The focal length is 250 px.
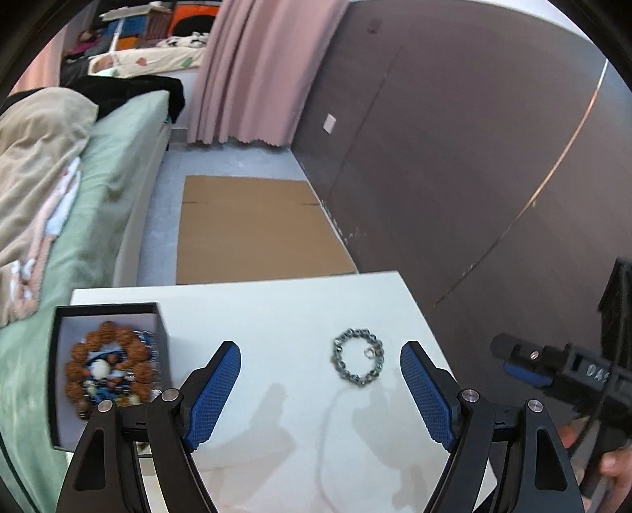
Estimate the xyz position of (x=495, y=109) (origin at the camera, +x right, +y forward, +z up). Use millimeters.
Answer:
(472, 453, 408)

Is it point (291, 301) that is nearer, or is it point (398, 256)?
point (291, 301)

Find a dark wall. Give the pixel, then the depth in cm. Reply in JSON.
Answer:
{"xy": [459, 157], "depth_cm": 58.6}

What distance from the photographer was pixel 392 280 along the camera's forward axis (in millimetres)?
355

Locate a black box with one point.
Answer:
(57, 372)

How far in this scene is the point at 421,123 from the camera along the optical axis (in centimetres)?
69.4

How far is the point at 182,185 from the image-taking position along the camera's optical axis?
3.470ft

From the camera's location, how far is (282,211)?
1140mm

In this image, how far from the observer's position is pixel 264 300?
26.7 cm

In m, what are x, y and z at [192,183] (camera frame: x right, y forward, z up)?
(-0.602, 1.089, 0.367)

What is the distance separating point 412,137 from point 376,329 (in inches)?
28.05

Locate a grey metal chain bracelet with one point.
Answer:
[359, 363]

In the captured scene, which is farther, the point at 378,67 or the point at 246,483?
the point at 378,67

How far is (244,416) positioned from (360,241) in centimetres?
89.1

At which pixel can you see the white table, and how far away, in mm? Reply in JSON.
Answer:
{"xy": [276, 311], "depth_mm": 262}

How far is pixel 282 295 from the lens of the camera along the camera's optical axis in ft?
0.92

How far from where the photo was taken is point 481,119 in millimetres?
502

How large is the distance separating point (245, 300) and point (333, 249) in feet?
2.72

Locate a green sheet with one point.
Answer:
(114, 165)

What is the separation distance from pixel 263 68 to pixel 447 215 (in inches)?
48.99

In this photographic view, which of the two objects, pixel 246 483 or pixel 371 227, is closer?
pixel 246 483

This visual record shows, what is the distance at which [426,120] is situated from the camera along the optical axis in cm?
67.3
